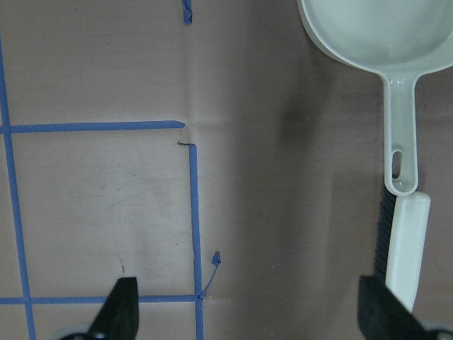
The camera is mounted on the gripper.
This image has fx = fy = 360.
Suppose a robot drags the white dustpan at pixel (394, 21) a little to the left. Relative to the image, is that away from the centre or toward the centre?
toward the centre
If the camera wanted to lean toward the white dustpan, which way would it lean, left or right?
right
